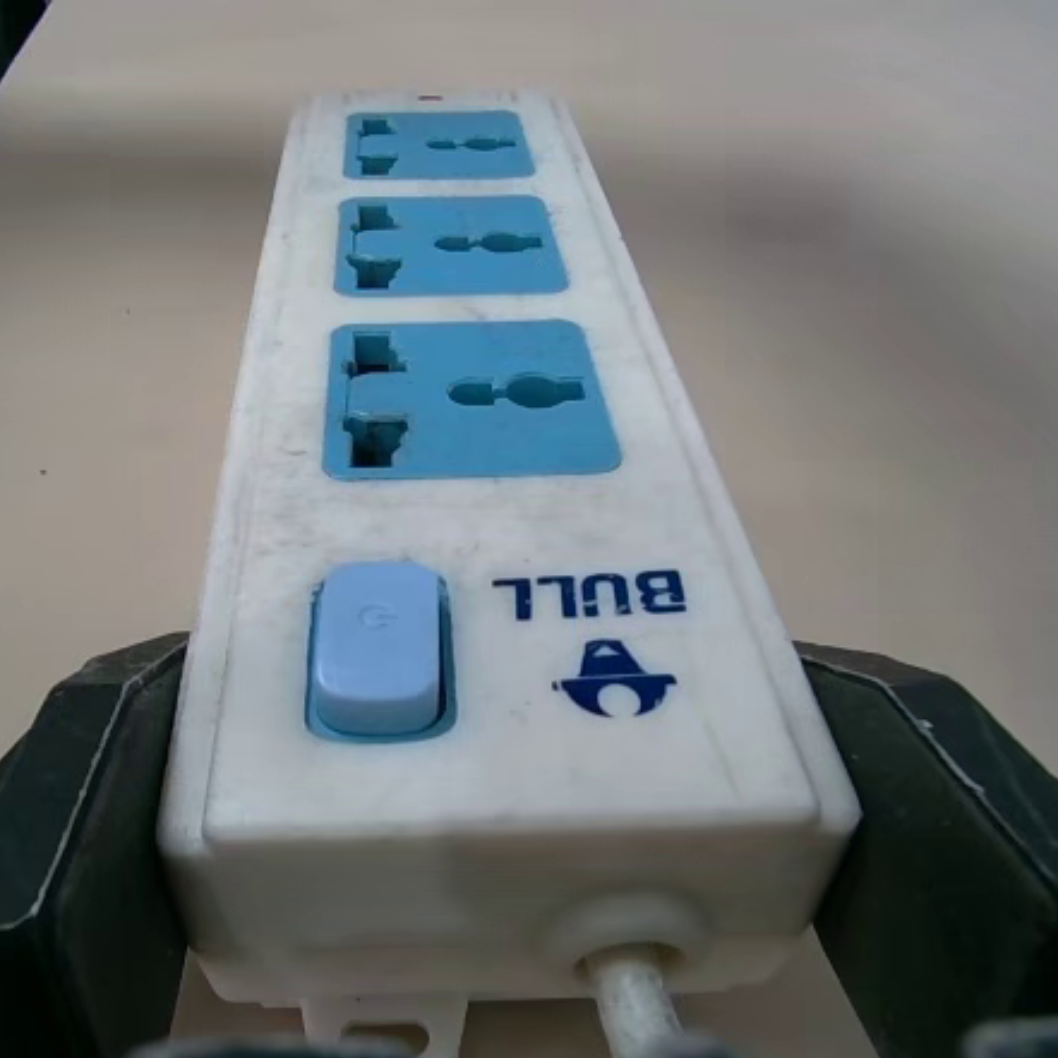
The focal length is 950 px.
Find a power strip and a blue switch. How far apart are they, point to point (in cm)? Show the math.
Power strip: at (500, 737), depth ≈ 7.4 cm
Blue switch: at (377, 624), depth ≈ 7.8 cm
Gap across the image ≈ 1.3 cm
Depth gap = 7.8 - 7.4 = 0.4 cm
Straight-line distance = √(gap across the image² + depth gap²) = √(1.3² + 0.4²) = 1.4 cm
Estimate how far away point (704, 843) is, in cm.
7.0
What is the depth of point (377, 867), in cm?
7.0
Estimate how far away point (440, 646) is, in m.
0.078
